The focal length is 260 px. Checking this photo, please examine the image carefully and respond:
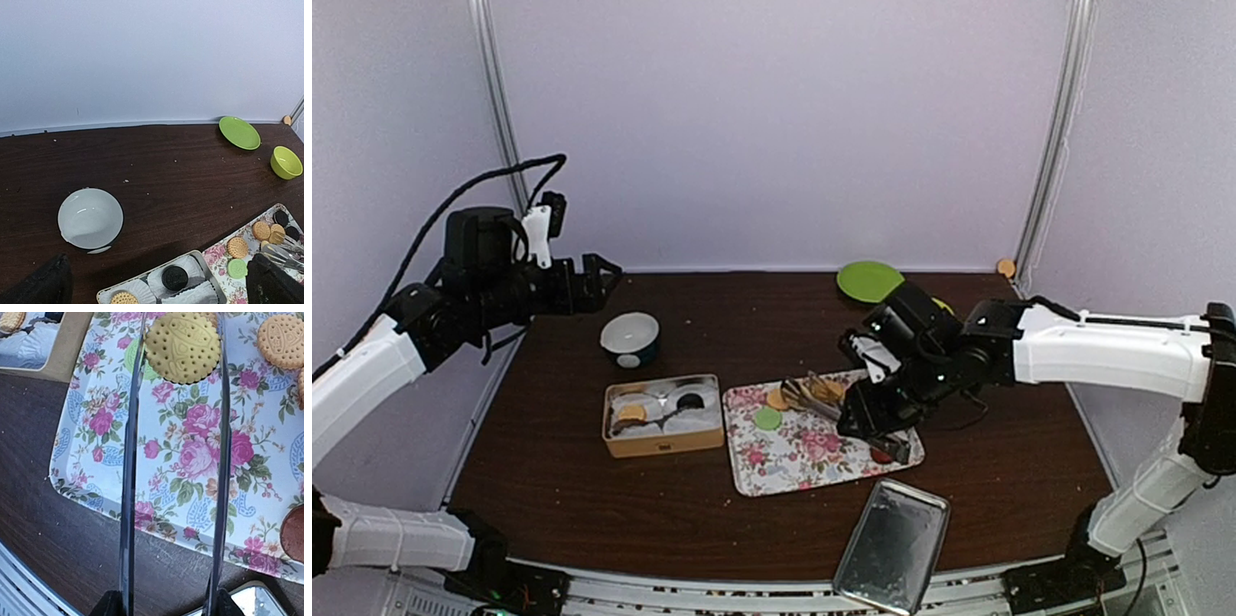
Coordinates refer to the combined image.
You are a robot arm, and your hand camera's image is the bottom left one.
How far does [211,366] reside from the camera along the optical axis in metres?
0.14

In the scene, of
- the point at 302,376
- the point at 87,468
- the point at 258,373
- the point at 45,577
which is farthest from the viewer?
the point at 45,577

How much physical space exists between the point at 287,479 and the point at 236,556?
71 mm

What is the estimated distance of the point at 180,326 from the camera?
0.14m

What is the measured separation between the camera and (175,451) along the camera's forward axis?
213mm

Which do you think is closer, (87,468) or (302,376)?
(302,376)

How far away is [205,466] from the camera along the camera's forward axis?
20.4cm

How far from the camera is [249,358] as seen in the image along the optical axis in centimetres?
19.0

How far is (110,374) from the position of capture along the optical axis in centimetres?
23.5

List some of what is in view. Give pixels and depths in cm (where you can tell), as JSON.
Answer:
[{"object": "floral tray", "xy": [167, 455], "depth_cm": 21.5}, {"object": "green cookie", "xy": [132, 354]}, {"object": "yellow cookie", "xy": [182, 344], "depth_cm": 14.0}]

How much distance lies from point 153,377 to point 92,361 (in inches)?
2.78

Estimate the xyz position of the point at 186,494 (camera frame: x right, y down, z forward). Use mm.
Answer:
(27, 24, 210)

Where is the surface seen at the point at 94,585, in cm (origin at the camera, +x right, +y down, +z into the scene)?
(-6.1, 12.6, 24.8)

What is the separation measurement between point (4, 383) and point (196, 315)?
0.28 metres

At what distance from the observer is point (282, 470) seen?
182 mm

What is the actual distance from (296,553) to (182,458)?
116mm

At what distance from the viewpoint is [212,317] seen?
0.19 meters

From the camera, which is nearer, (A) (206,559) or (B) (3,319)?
(A) (206,559)
